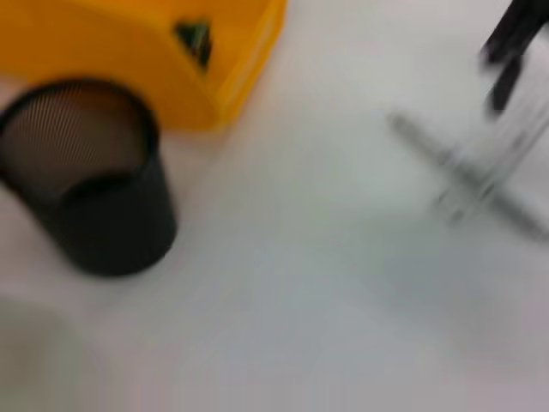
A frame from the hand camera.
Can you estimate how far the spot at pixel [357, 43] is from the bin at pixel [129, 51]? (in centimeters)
21.5 cm
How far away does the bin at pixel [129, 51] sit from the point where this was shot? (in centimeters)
32.0 cm
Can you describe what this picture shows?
A blurry view of a white surface with a black mesh cup on the left, part of an orange-yellow bin at the top left holding something dark green, and a grey metal-looking part with dark pieces near it on the right.
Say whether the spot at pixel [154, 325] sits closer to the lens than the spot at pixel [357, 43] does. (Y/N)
Y
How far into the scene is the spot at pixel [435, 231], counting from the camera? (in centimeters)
36.3 cm
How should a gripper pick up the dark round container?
Pinch its rim with one finger inside and one outside, using gentle force so the thin wall doesn't bend.
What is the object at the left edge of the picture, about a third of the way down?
A black mesh cup
